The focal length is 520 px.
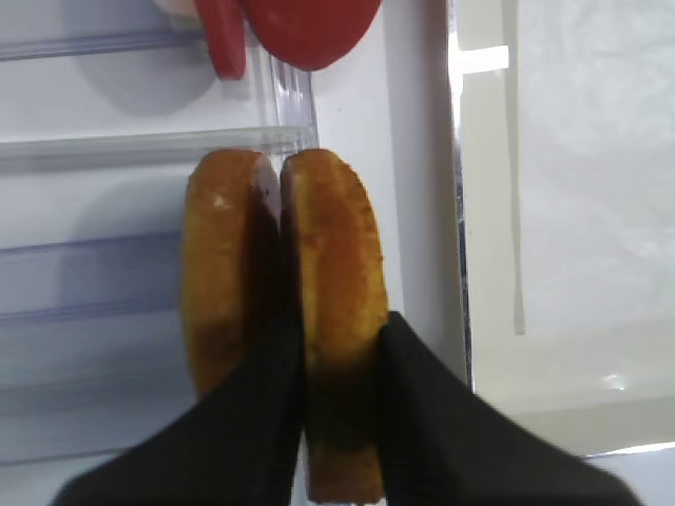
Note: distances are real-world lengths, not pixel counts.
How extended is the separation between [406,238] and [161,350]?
0.121m

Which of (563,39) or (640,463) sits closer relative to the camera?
(563,39)

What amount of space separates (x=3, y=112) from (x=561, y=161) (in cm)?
23.7

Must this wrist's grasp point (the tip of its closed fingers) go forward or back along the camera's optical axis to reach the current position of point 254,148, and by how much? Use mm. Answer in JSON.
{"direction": "forward", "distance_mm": 101}

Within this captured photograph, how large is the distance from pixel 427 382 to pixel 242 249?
0.052 meters

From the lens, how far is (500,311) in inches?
9.42

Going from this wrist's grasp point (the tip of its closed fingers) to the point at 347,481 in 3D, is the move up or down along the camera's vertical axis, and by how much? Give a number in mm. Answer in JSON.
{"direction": "down", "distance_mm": 25}

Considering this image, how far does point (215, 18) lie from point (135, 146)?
93 millimetres

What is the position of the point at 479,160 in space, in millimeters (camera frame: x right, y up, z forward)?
(62, 30, 228)

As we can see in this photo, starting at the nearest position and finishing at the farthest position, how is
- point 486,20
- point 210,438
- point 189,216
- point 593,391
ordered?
point 210,438
point 189,216
point 486,20
point 593,391

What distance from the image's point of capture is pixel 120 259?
8.91 inches

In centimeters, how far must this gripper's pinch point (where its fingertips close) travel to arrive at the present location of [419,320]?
12.5

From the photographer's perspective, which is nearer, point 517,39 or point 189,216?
point 189,216

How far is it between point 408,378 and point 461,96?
16.5cm

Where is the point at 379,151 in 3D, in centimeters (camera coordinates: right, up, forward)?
(1.8, 3.4, 22.6)

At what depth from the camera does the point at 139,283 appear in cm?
22.8

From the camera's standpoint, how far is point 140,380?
0.235m

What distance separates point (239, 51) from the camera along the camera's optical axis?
0.601 feet

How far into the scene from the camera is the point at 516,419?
0.248 metres

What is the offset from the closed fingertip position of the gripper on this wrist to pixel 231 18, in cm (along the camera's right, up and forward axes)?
(-3.6, 9.6, 4.8)

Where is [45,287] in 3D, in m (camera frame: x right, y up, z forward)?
(-0.127, -0.025, 0.226)

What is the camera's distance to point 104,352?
23.2 centimetres

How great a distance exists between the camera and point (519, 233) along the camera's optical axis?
23.4 cm

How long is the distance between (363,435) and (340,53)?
0.119 m

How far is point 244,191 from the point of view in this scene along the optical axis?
4.85 inches

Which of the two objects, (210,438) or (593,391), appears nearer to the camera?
(210,438)

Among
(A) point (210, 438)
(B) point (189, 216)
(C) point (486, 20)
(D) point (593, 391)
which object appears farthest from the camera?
(D) point (593, 391)
